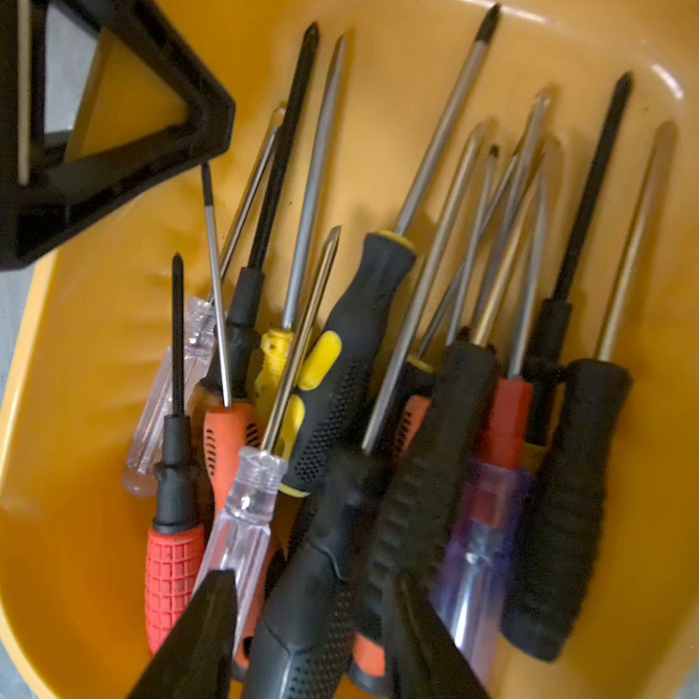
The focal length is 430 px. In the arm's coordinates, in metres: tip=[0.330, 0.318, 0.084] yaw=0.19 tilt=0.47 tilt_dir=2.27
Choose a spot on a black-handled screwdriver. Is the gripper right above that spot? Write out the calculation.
Black-handled screwdriver: pixel (298, 654)
Going straight down, the gripper lands at: (323, 525)
Error right in the image ≈ -0.005 m
Error up in the image ≈ -0.030 m
Image right, in the arm's axes = (cos(yaw), sin(yaw)) = (cos(0.19), sin(0.19)) = (0.982, 0.189)
Image up, in the arm's axes = (-sin(yaw), cos(yaw)) = (-0.189, 0.982)
Move = error right × image right + error up × image up = -0.005 × (0.982, 0.189) + (-0.030) × (-0.189, 0.982) = (0.001, -0.030) m
New position = tip + move = (0.330, 0.318) + (0.001, -0.030) = (0.331, 0.288) m
Length of the move = √(0.001² + (-0.030)²) = 0.030 m
Lined up (within 0.02 m)? 0.030 ≥ 0.02, so no
